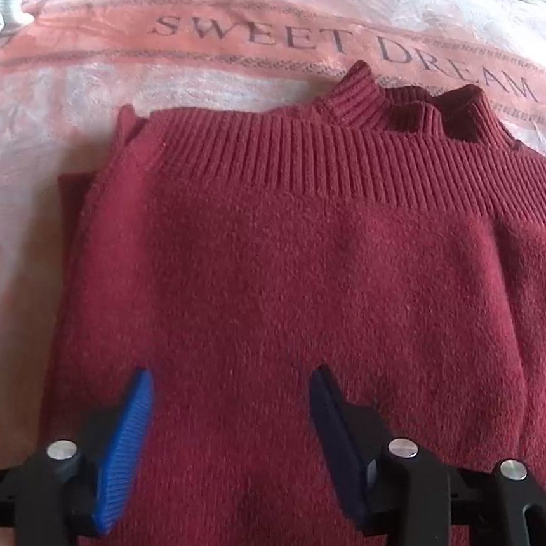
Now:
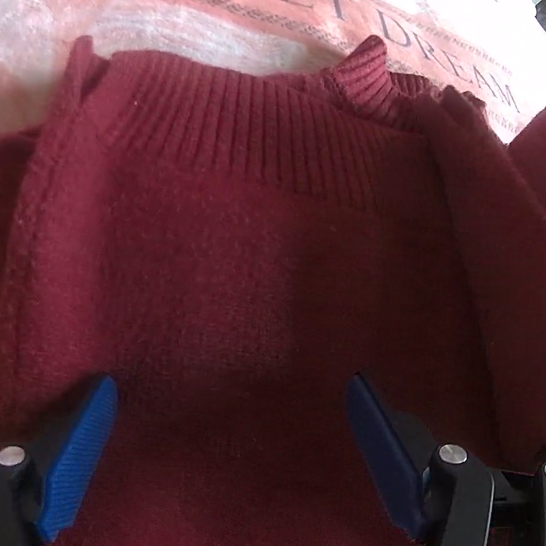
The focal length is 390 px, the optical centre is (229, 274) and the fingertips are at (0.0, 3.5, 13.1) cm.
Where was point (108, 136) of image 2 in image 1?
[142, 170]
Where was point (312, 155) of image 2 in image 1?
[307, 163]
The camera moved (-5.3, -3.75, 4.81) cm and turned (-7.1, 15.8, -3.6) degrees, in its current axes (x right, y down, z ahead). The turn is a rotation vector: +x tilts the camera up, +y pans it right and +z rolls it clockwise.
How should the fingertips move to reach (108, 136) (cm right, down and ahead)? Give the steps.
Match in image 1: (142, 170)
Lens distortion: large, but it mostly cancels out here
Without the rotation = (142, 170) rotated by (7.1, -15.8, 3.6) degrees = (21, 91)
Disparity in x = 21 - 108 = -87 px
Pixels from centre = 21 - 229 = -208 px
Depth = (focal length * move right - pixels from centre * move ahead) / disparity = (390 * (-5.3) - (-208) * 4.81) / (-87) = (-2067 - (-1000.48)) / (-87) = -1066.52 / (-87) = 12.3 cm
Right of the camera ≈ -4.2 cm
Down from the camera ≈ -4.7 cm
Offset = (right, down, depth) - fingertips = (-4.2, -4.7, 12.3) - (0.0, 3.5, 13.1) = (-4.2, -8.2, -0.8) cm
Would the fingertips close on that exact spot? no
